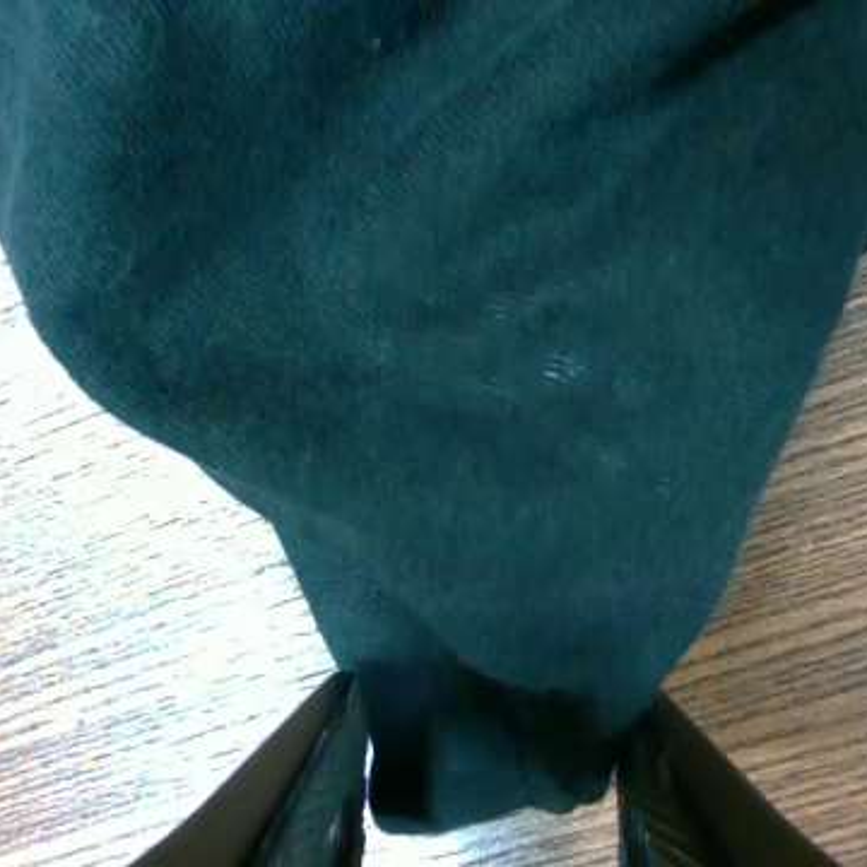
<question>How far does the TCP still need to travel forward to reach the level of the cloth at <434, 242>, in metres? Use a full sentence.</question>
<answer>Looking down the gripper's axis, the fingertips are behind the cloth at <434, 242> by 0.006 metres.</answer>
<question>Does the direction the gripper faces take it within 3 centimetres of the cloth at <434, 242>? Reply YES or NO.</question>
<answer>NO</answer>
